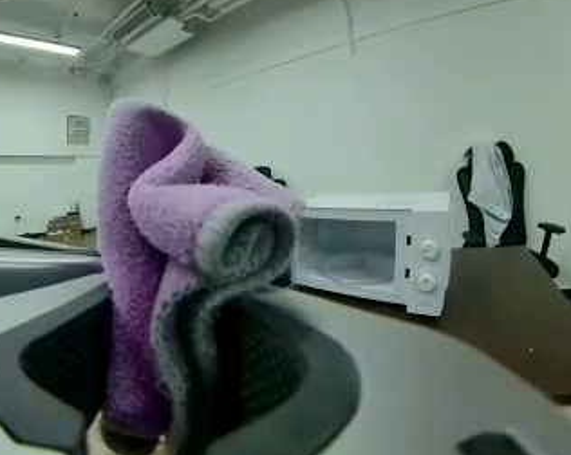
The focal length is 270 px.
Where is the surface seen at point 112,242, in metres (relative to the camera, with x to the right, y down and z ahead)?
(-0.053, 0.008, 0.077)

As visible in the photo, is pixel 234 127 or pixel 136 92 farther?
pixel 136 92

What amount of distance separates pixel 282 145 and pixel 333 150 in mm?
522

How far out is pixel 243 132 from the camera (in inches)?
115.01

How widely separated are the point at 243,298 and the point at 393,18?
2.724m

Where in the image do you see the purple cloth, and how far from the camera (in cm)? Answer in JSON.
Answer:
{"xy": [165, 228], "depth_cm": 6.8}

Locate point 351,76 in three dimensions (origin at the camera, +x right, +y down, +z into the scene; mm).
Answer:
(657, -1258, 2278)

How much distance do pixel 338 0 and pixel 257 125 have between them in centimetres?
149.3

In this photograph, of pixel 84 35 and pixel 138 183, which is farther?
pixel 84 35

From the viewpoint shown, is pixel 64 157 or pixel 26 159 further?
pixel 64 157

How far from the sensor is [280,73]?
2.555 m

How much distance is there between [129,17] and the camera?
7.070 ft

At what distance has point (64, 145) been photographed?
3504 mm

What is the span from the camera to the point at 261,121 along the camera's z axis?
279.6 cm

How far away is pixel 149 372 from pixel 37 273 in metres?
0.054

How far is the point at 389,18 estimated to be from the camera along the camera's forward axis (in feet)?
6.530

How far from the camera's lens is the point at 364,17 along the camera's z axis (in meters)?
2.072

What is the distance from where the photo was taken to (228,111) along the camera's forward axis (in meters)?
2.949
